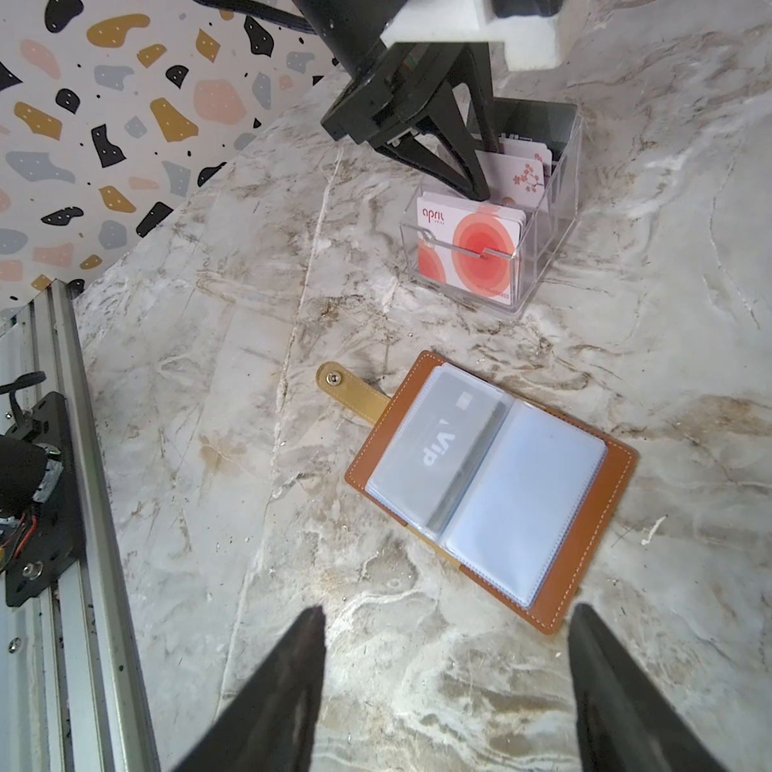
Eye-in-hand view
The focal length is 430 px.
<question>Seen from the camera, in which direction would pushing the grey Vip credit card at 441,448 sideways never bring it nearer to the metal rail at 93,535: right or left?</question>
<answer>Right</answer>
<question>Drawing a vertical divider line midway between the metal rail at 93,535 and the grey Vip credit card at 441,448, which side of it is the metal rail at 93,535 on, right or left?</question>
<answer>Left</answer>
